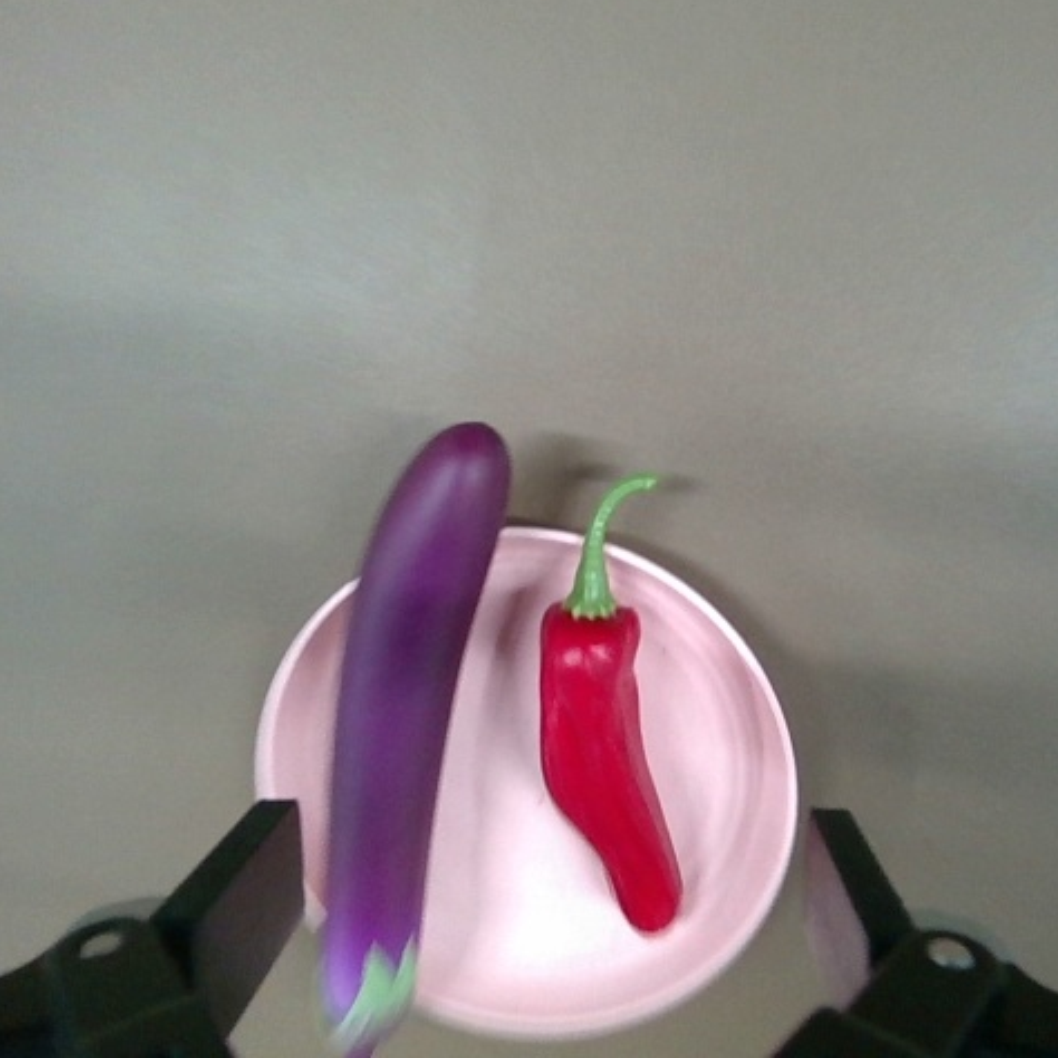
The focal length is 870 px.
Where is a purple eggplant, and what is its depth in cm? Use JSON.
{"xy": [440, 521], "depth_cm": 25.2}
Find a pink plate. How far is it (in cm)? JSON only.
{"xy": [530, 951], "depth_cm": 34.0}
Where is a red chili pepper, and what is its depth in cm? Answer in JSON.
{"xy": [594, 762], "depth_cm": 29.5}
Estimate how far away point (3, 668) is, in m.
0.347
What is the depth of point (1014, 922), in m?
0.330
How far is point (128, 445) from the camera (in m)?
0.326
